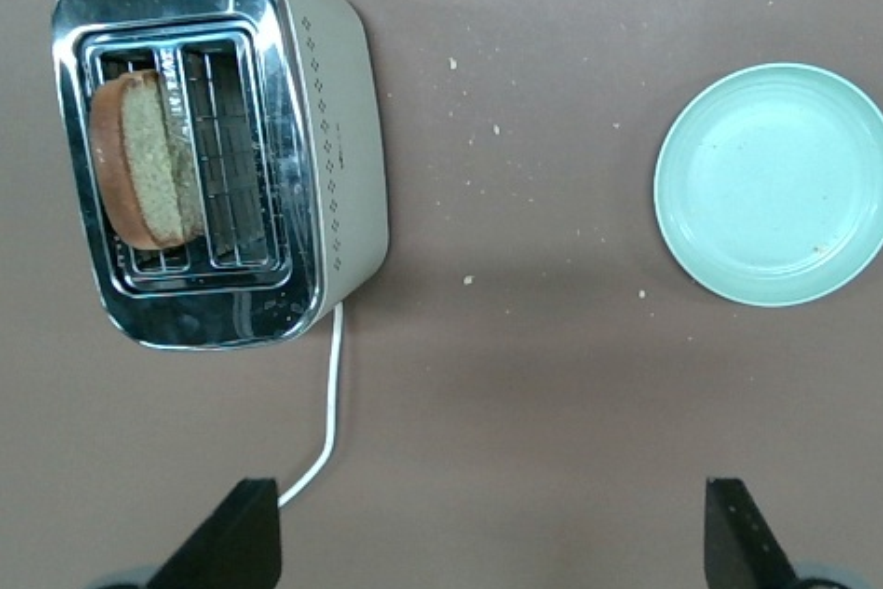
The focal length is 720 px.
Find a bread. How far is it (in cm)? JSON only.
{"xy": [148, 179], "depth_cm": 41.4}
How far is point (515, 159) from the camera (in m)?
0.61
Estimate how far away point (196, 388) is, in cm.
66.6
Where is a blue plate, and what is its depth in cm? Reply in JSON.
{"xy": [781, 170], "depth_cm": 59.6}
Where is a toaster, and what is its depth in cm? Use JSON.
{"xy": [259, 54], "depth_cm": 42.8}
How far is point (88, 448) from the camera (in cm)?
68.3
